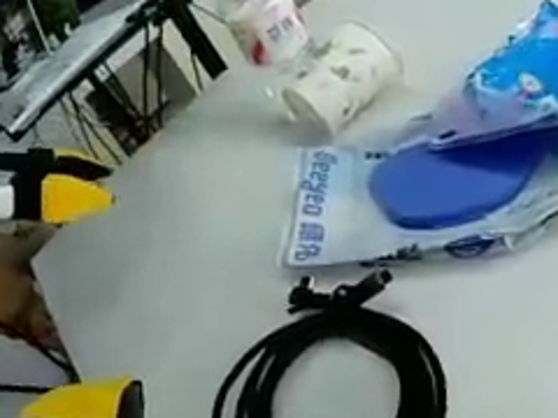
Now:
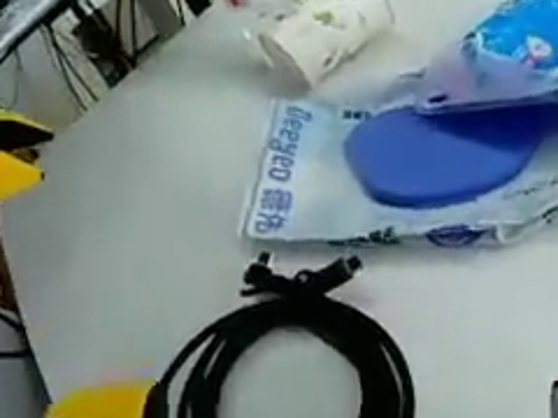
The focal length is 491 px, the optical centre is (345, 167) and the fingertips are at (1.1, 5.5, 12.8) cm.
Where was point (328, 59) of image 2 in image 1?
[347, 109]
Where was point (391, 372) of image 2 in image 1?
[426, 367]
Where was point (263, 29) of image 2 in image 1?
[287, 85]
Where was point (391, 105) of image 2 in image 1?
[407, 144]
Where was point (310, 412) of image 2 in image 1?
[353, 406]
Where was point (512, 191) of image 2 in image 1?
[515, 206]
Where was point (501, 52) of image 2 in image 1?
[497, 88]
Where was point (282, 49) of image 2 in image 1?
[306, 102]
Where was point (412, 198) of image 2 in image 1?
[431, 220]
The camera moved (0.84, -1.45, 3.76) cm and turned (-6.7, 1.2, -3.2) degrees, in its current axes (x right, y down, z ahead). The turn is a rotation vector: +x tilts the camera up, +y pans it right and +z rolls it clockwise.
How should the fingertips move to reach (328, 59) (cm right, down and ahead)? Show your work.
Match in image 1: (347, 109)
Lens distortion: too large to triangulate
Depth by eye ~ 33.3 cm
Right of the camera ~ -1.1 cm
Down from the camera ~ -7.5 cm
Offset = (right, down, depth) - fingertips = (-1.1, -7.5, 33.3) - (1.1, 5.5, 12.8) = (-2.2, -13.0, 20.5) cm
Between the fingers? no
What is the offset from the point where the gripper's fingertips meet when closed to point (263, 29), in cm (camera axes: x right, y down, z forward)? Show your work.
Match in image 1: (287, 85)
Lens distortion: too large to triangulate
Depth by eye ~ 33.2 cm
Right of the camera ~ -5.7 cm
Down from the camera ~ -9.7 cm
Offset = (right, down, depth) - fingertips = (-5.7, -9.7, 33.2) - (1.1, 5.5, 12.8) = (-6.8, -15.2, 20.4) cm
Between the fingers? no
